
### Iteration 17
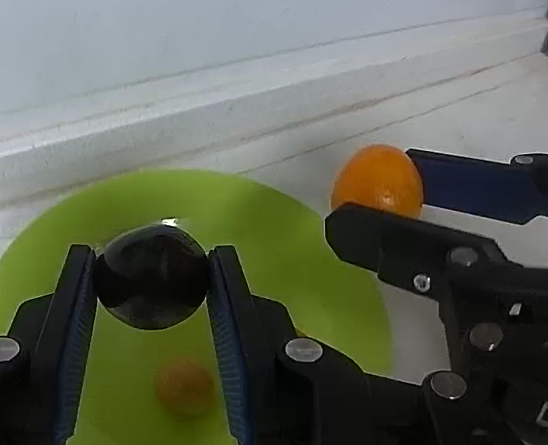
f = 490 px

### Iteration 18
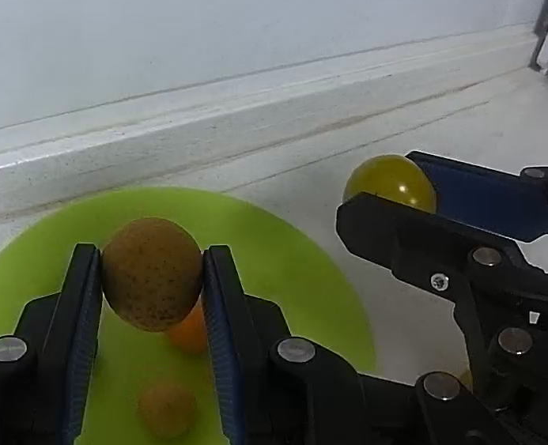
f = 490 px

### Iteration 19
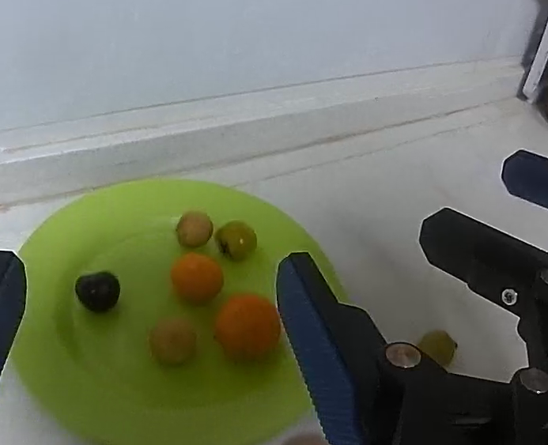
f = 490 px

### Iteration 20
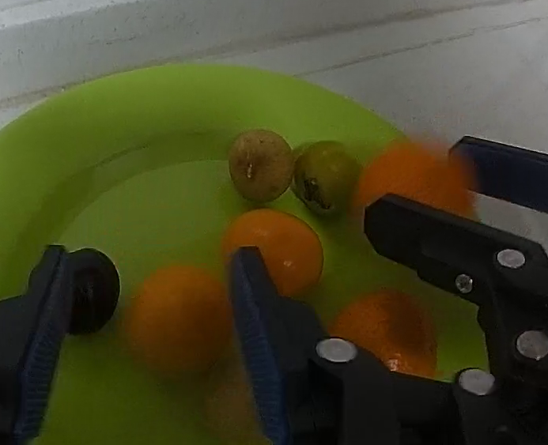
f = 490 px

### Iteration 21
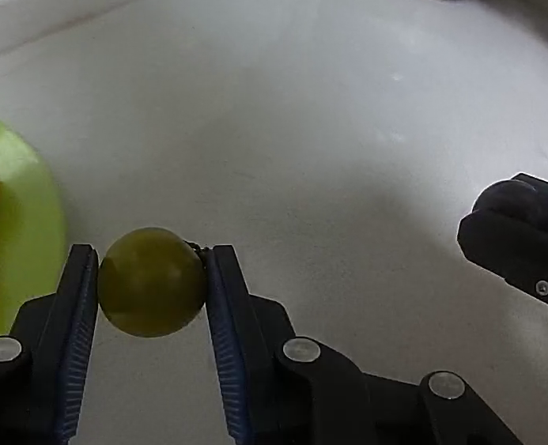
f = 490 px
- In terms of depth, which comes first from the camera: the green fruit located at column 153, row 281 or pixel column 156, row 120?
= green fruit located at column 153, row 281
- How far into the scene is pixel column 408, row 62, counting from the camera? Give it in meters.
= 0.409
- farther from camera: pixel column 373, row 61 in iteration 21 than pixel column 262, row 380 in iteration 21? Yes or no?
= Yes.
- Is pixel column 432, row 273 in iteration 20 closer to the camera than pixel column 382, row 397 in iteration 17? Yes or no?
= No.
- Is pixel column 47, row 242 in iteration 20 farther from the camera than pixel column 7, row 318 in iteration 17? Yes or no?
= No.
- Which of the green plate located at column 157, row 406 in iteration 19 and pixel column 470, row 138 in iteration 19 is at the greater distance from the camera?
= pixel column 470, row 138 in iteration 19
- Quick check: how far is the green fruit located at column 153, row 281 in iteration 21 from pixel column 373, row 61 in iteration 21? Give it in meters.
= 0.342
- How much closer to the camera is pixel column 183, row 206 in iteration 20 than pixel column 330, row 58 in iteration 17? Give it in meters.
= 0.182
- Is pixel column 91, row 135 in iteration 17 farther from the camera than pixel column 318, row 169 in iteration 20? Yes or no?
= Yes.
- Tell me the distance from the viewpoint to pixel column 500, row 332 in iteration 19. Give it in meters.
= 0.350
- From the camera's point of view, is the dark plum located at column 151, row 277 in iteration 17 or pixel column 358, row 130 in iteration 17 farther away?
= pixel column 358, row 130 in iteration 17
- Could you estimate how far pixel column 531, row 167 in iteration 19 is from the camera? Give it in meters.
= 0.178
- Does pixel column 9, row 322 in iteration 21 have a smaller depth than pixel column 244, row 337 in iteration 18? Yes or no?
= No.
